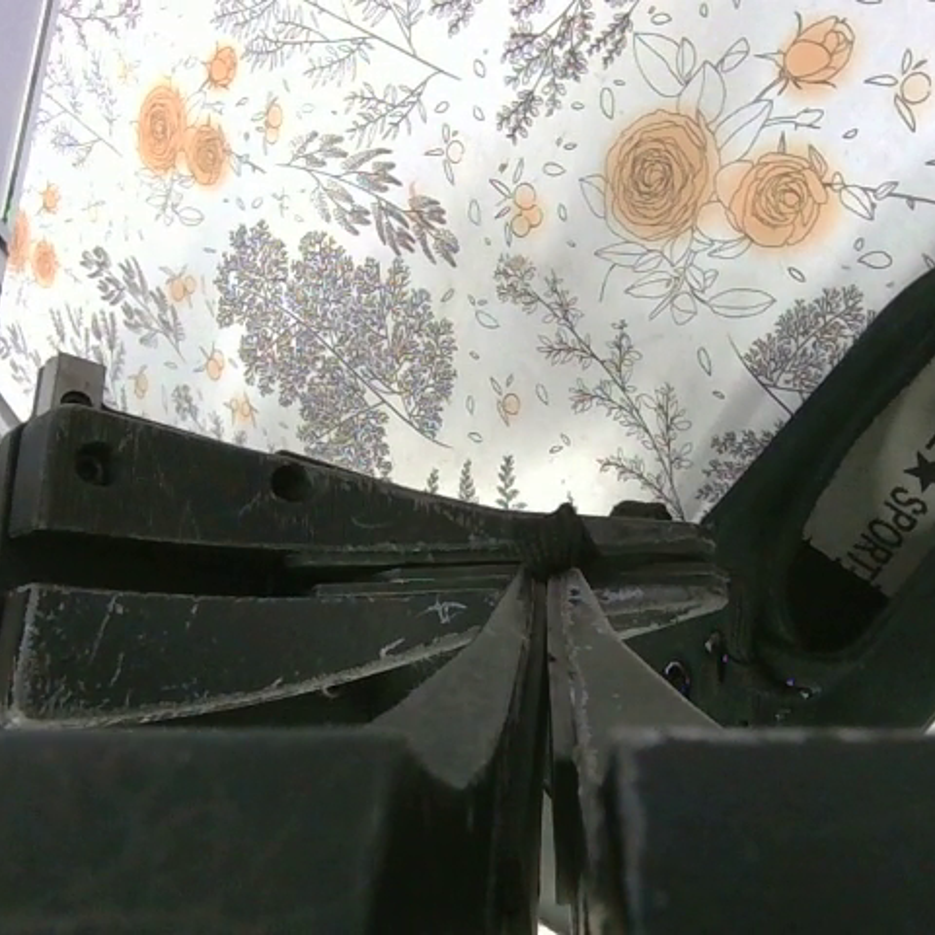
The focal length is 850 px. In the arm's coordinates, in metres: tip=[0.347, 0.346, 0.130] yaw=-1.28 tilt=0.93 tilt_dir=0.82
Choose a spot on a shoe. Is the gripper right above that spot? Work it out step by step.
Shoe: at (908, 507)
Spot straight below the gripper: (707, 527)
Gap right in the image ~ 0.037 m
Gap up in the image ~ 0.002 m
Image right, in the arm's axes = (cos(yaw), sin(yaw)) = (cos(-1.28), sin(-1.28)) = (0.287, -0.958)
Image up, in the arm's axes = (-sin(yaw), cos(yaw)) = (0.958, 0.287)
Move = gap right * image right + gap up * image up = 0.037 * (0.287, -0.958) + 0.002 * (0.958, 0.287) = (0.013, -0.035) m
Goal = tip + move = (0.347, 0.346) + (0.013, -0.035) = (0.360, 0.311) m
Distance to move = sqrt(0.013**2 + (-0.035)**2) = 0.037 m
Lined up (within 0.02 m)? 0.037 >= 0.02, so no
